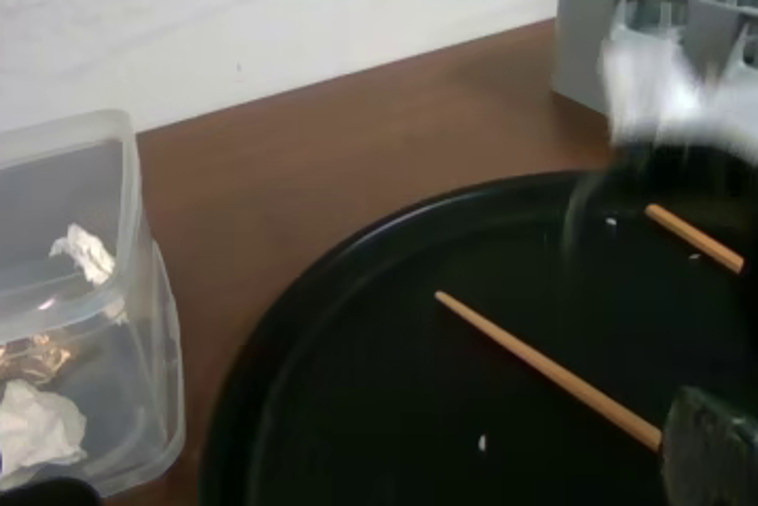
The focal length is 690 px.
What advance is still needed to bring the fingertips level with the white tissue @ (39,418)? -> 15 cm
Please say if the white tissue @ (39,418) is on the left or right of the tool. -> left
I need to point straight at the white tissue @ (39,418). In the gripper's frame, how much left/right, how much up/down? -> left 12 cm, down 14 cm
